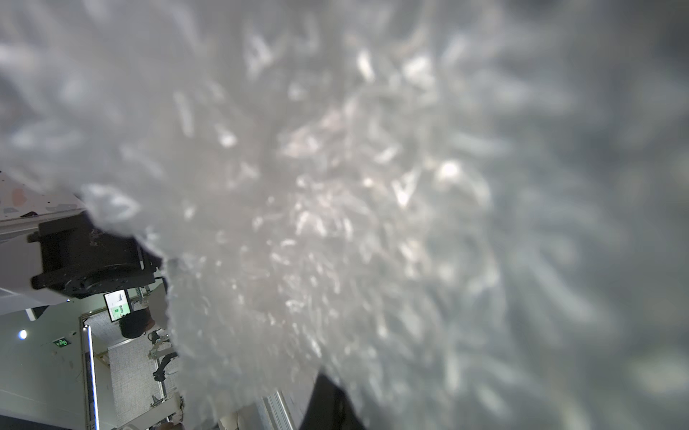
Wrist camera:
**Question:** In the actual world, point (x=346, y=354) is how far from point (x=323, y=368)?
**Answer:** 9 millimeters

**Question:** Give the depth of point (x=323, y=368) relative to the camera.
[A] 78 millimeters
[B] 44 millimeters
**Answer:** [A] 78 millimeters

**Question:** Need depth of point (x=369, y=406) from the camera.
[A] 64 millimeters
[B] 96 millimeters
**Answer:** [A] 64 millimeters

